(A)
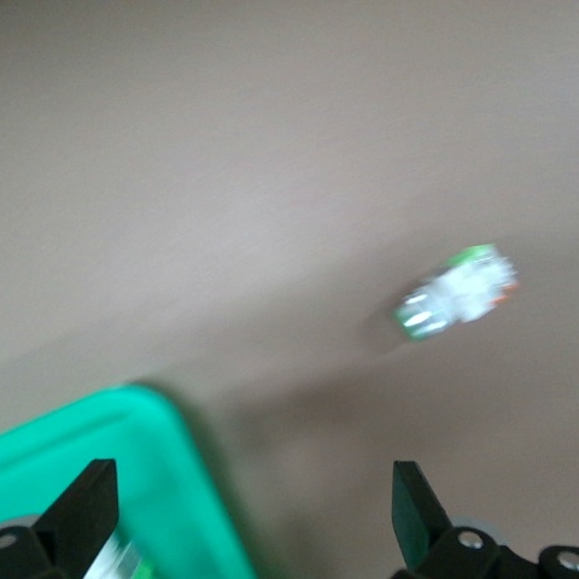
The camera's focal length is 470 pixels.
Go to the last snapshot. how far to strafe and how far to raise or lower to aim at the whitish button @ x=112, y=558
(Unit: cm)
left by 9.7; down by 11.0
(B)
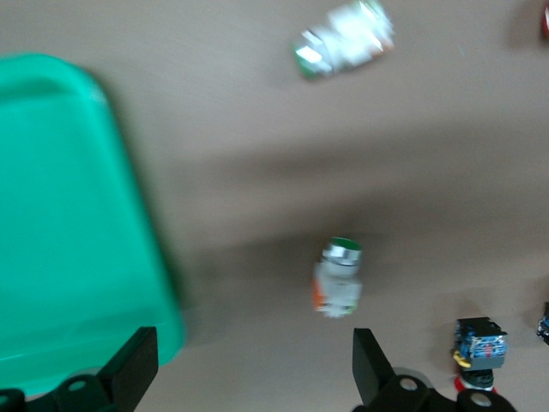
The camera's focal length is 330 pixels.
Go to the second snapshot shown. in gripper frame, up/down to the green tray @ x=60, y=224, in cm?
up by 3.9
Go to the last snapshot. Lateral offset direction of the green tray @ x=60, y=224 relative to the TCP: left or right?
left
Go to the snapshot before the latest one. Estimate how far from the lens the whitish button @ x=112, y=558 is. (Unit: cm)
28.6
